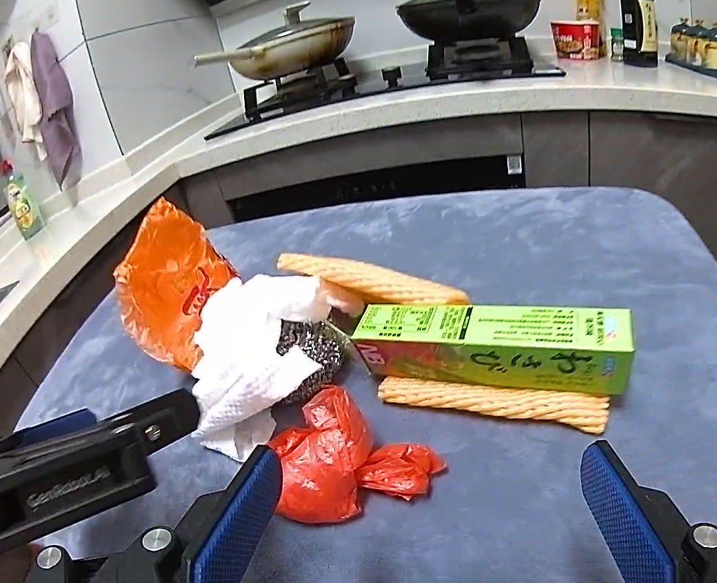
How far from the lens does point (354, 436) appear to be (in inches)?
7.61

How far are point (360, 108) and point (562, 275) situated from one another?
509mm

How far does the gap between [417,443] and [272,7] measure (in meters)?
1.32

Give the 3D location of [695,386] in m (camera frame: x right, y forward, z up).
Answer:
(0.196, 0.191, -0.052)

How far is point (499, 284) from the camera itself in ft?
1.03

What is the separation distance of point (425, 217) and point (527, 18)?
2.179ft

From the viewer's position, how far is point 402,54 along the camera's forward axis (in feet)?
3.61

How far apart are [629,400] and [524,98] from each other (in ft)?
1.86

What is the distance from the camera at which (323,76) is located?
900 mm

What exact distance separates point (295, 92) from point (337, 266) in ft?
2.74

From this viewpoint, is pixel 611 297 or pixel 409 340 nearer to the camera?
pixel 409 340

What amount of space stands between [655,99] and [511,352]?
0.65 m

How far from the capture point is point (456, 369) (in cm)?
21.9

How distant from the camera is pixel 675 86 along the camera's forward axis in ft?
1.81

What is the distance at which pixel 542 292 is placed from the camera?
0.29 meters

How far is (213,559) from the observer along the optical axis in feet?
0.23

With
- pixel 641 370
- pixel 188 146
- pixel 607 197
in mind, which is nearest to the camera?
pixel 641 370

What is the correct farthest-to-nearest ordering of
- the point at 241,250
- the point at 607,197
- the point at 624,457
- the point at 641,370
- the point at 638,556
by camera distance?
the point at 241,250
the point at 607,197
the point at 641,370
the point at 624,457
the point at 638,556

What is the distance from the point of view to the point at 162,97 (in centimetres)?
93.8

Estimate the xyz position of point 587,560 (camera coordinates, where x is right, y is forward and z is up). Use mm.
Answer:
(97, 141, -118)

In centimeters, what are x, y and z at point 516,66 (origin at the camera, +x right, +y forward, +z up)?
(29.1, 73.3, 45.9)

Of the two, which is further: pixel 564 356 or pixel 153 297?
pixel 153 297

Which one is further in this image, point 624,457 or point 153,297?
point 153,297
